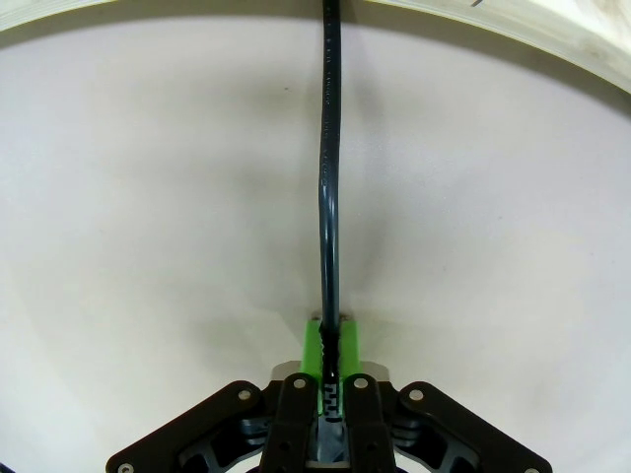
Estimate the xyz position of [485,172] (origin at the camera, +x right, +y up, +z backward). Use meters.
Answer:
(0.070, 0.030, -0.136)

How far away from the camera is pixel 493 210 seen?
140 mm

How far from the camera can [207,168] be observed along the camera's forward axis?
0.139m

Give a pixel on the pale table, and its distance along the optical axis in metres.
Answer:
(149, 247), 0.150 metres

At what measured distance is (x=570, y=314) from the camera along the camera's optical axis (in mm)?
153

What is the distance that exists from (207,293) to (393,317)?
84 mm

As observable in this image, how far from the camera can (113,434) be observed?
188mm

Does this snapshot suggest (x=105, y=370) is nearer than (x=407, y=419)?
No

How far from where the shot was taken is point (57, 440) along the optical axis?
19.8cm

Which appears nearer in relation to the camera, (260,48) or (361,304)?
(260,48)

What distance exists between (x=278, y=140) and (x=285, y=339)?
88mm

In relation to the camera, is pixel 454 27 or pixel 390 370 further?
pixel 390 370

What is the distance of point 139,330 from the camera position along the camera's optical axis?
163mm

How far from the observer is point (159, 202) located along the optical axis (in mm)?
144

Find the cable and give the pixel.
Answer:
[330, 197]

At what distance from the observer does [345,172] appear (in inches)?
5.44

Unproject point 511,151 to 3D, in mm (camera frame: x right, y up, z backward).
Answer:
(82, 39, -132)

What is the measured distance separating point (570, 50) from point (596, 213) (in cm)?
10.0

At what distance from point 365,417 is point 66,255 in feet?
0.528
